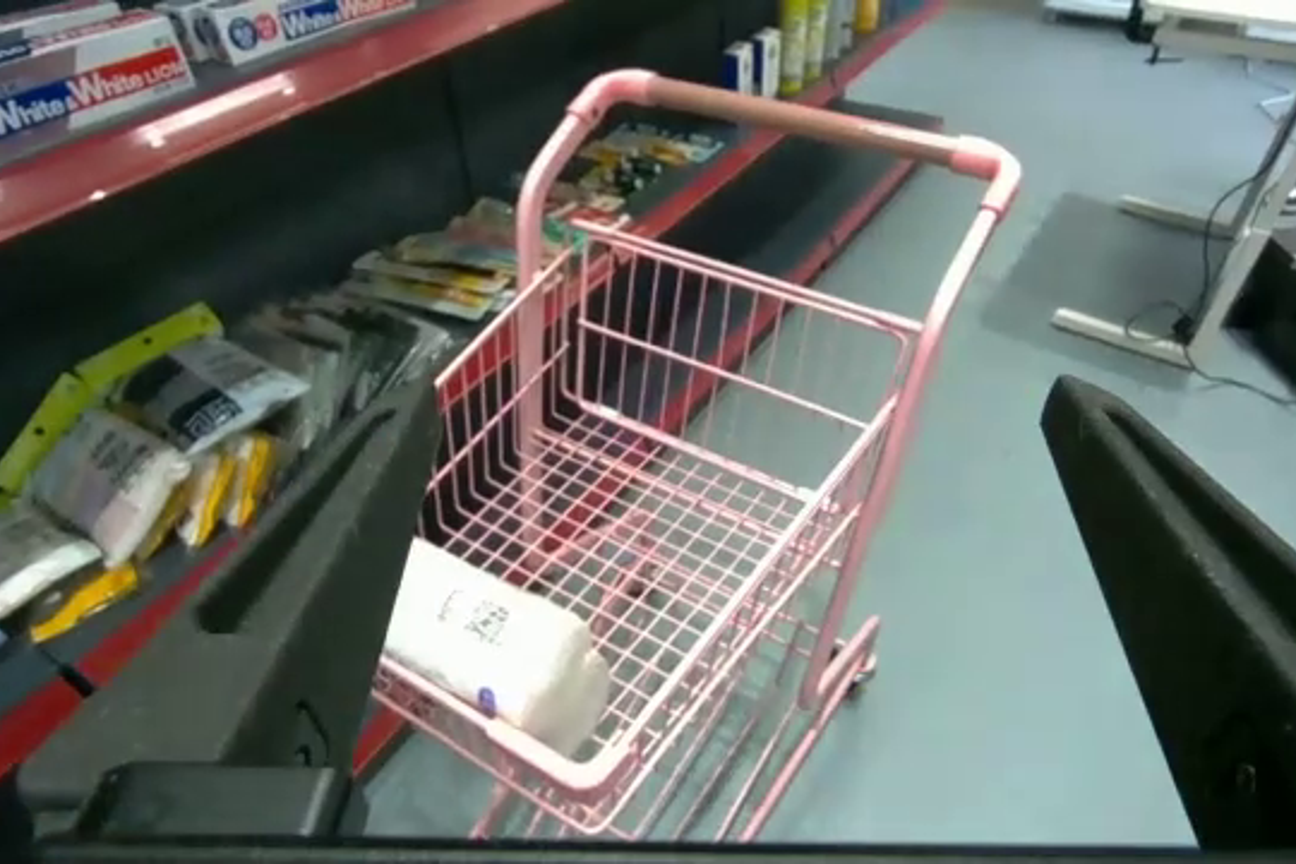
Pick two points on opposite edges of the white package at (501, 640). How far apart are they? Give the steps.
True span ≈ 7.1 cm
Edges: (471, 701), (526, 591)
Span in pixels = sqrt((526 - 471)^2 + (701 - 591)^2) = 123 px
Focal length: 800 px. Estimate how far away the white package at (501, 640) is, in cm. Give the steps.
Depth = focal length * true span / span in pixels = 800 * 7.1 / 123 = 46.2 cm
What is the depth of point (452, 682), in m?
0.483
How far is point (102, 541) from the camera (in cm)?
84.4
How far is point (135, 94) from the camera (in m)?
0.652
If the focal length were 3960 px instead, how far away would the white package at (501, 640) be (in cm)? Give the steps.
Depth = focal length * true span / span in pixels = 3960 * 7.1 / 123 = 228.6 cm
